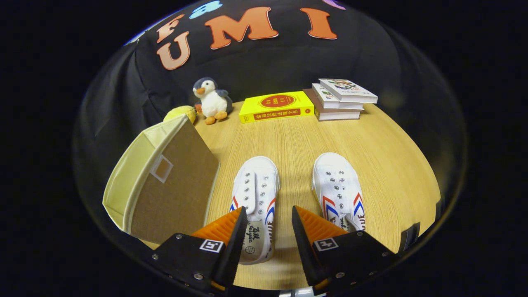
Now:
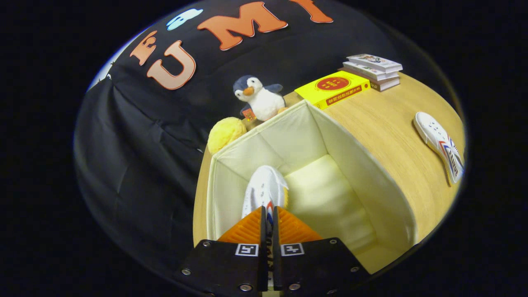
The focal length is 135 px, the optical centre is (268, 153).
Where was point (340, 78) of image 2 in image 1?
[289, 98]
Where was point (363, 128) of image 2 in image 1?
[257, 147]
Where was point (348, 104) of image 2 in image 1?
[272, 124]
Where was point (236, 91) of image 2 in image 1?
[193, 88]
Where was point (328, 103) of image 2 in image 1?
[255, 118]
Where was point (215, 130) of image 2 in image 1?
[170, 113]
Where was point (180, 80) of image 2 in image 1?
[175, 64]
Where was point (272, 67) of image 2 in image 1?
[246, 73]
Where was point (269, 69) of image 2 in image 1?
[242, 74]
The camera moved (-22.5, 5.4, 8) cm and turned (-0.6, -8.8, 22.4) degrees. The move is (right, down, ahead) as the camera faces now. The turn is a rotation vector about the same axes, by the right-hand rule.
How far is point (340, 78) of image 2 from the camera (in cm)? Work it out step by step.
Same point in image 1: (289, 98)
Lens distortion: too large to triangulate
Estimated depth ≈ 39.6 cm
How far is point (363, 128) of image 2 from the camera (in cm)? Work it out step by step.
Same point in image 1: (257, 147)
Lens distortion: too large to triangulate
Estimated depth ≈ 28.3 cm
